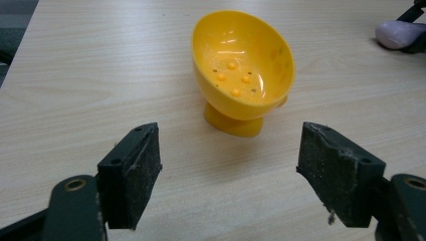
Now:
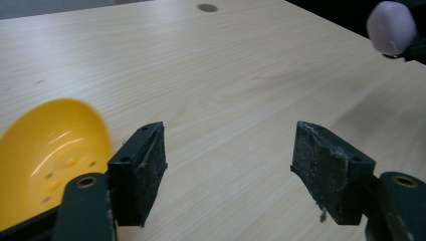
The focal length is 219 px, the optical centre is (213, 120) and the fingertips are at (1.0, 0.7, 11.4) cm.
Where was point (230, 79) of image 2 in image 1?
[359, 52]
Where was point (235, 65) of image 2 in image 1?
[363, 42]
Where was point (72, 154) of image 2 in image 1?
[233, 60]
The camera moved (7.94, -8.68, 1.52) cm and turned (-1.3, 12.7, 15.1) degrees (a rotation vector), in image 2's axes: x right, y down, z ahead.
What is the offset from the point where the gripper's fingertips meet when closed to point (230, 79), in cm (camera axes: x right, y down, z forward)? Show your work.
In image 1: (359, 52)
Lens distortion: small
With the camera's turn undone = (359, 52) rotated by (1.3, -12.7, -15.1) degrees = (278, 27)
Disparity in y = 27 − 79 = -52 px
Pixels from centre = 27 − 120 = -93 px
Depth = (focal length × move down − pixels from centre × move ahead) / disparity = (219 × (-8.68) − (-93) × 1.52) / (-52) = (-1900.92 − (-141.36)) / (-52) = -1759.56 / (-52) = 33.8 cm
Right of the camera = (x − centre x) × depth / focal length = (230 − 213) × 33.8 / 219 = 2.6 cm
Down from the camera = (y − centre y) × depth / focal length = (79 − 120) × 33.8 / 219 = -6.3 cm
Offset = (right, down, depth) − fingertips = (2.6, -6.3, 33.8) − (1.0, 0.7, 11.4) = (1.6, -7.0, 22.4) cm
Between the fingers? no
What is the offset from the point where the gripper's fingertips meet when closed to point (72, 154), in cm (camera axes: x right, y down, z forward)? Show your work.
In image 1: (233, 60)
Lens distortion: small
With the camera's turn undone = (233, 60) rotated by (1.3, -12.7, -15.1) degrees = (167, 57)
Disparity in y = 57 − 154 = -97 px
Pixels from centre = 57 − 120 = -63 px
Depth = (focal length × move down − pixels from centre × move ahead) / disparity = (219 × (-8.68) − (-63) × 1.52) / (-97) = (-1900.92 − (-95.76)) / (-97) = -1805.16 / (-97) = 18.6 cm
Right of the camera = (x − centre x) × depth / focal length = (72 − 213) × 18.6 / 219 = -12.0 cm
Down from the camera = (y − centre y) × depth / focal length = (154 − 120) × 18.6 / 219 = 2.9 cm
Offset = (right, down, depth) − fingertips = (-12.0, 2.9, 18.6) − (1.0, 0.7, 11.4) = (-13.0, 2.2, 7.2) cm
Between the fingers? no
